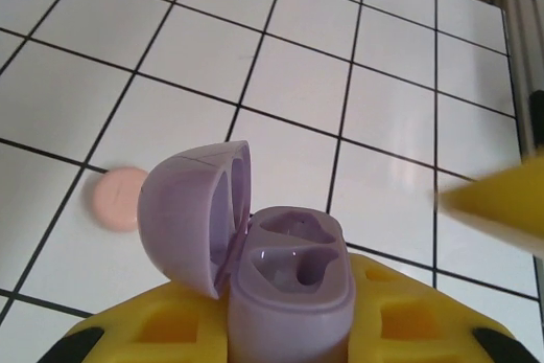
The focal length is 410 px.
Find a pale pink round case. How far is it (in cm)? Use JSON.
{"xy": [117, 197], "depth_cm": 29.7}
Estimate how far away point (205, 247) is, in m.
0.06
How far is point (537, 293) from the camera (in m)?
0.36
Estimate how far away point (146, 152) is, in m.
0.34
